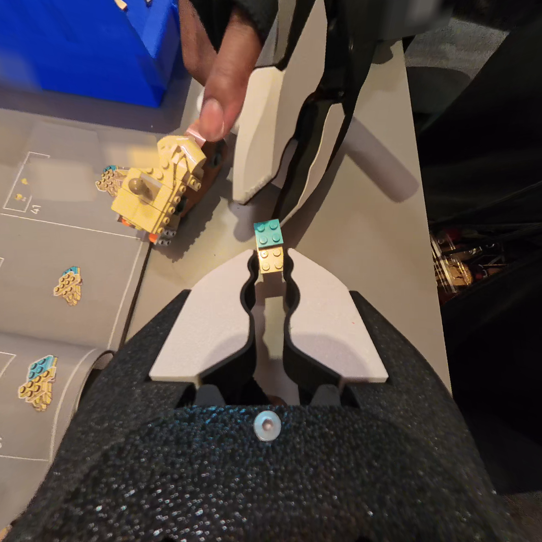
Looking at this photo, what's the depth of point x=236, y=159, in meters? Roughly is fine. It's 0.11 meters away.
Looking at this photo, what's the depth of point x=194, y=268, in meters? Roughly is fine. It's 0.19 meters away.
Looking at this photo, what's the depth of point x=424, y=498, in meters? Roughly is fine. It's 0.04 meters away.
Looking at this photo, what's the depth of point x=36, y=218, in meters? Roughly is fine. It's 0.19 meters away.
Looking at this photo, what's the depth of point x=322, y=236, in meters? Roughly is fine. It's 0.21 meters away.
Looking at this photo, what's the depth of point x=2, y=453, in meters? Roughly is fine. It's 0.13 meters away.
